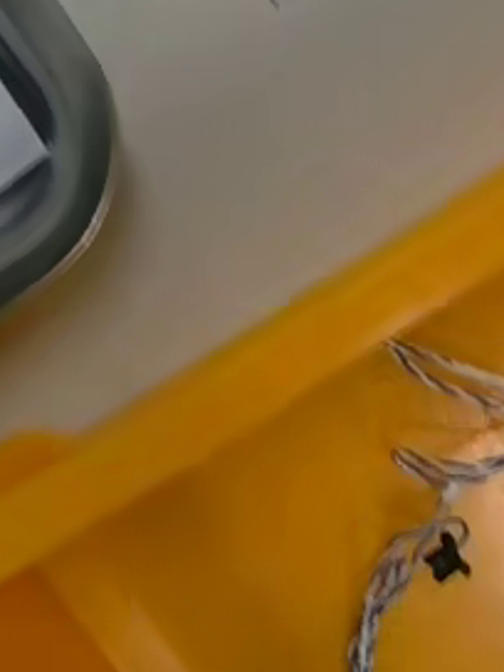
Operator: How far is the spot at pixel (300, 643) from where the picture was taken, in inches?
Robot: 12in
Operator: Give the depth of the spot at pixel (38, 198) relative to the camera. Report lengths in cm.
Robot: 25cm
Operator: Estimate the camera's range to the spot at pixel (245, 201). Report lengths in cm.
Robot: 26cm
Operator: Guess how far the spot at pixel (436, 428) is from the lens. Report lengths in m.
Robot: 0.29m
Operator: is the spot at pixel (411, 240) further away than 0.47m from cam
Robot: no
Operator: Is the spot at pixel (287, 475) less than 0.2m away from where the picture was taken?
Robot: no
